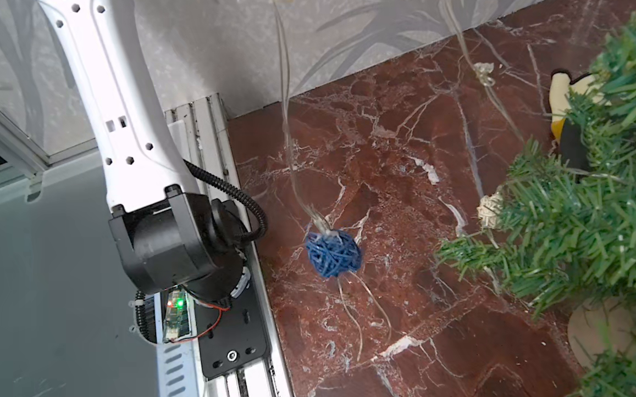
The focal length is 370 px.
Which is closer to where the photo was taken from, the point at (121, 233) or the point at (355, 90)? the point at (121, 233)
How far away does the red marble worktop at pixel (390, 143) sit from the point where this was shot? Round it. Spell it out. fifty-one centimetres
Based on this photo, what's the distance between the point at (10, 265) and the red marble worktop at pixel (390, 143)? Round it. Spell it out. fifty-three centimetres
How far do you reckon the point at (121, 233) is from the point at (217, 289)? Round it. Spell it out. twelve centimetres
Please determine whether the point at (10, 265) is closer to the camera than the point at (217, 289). no
